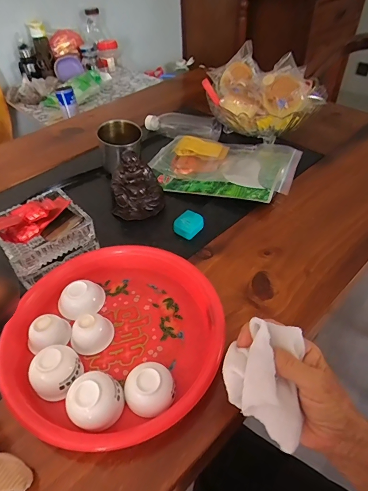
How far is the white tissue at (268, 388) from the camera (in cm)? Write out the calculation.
Endpoints: (291, 326), (287, 453)
Physical size: about 10.7 cm
Size in the image = sqrt((291 - 287)^2 + (453 - 326)^2) = 127 px
Focal length: about 330 px
Depth = focal length * physical size / size in the image = 330 * 10.7 / 127 = 27.8 cm
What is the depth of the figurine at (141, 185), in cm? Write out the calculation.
Endpoints: (129, 150), (129, 221)
Physical size: about 12.3 cm
Size in the image = 221 - 150 = 71 px
Depth = focal length * physical size / size in the image = 330 * 12.3 / 71 = 57.2 cm
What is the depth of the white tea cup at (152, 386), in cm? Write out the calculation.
Endpoints: (149, 361), (149, 418)
Physical size: about 5.8 cm
Size in the image = 418 - 361 = 57 px
Depth = focal length * physical size / size in the image = 330 * 5.8 / 57 = 33.6 cm
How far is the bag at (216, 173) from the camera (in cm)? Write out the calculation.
Endpoints: (148, 163), (292, 180)
Physical size: about 27.9 cm
Size in the image = sqrt((292 - 148)^2 + (180 - 163)^2) = 145 px
Depth = focal length * physical size / size in the image = 330 * 27.9 / 145 = 63.5 cm
